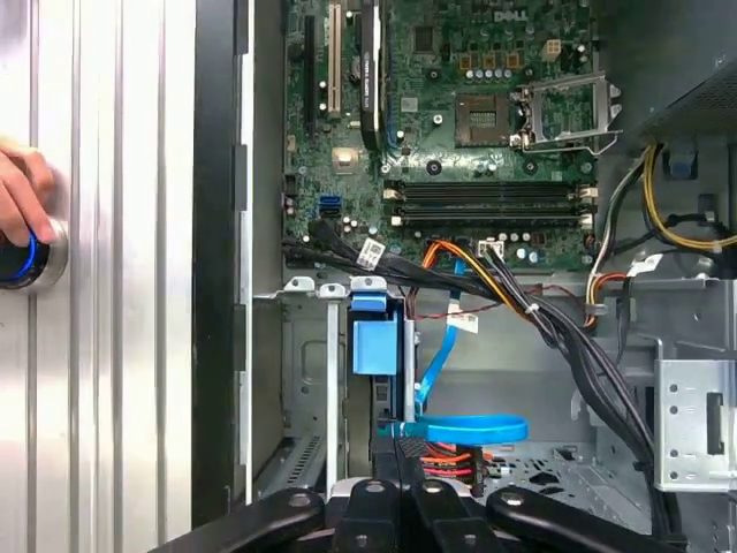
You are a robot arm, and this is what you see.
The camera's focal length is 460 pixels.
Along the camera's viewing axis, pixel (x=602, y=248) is 34.1 cm out.
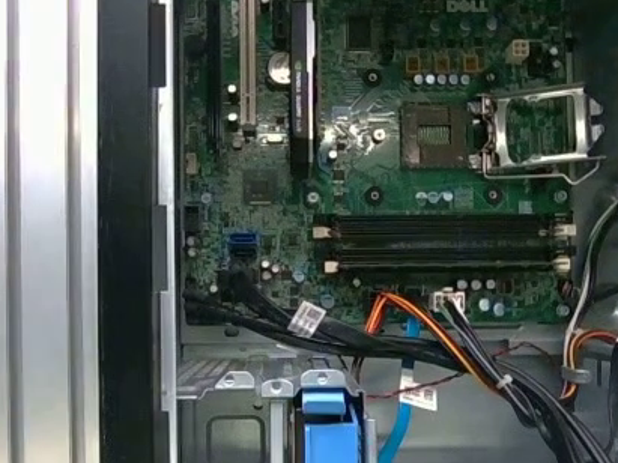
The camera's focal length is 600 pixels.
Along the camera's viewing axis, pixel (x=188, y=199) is 37.0 cm out.
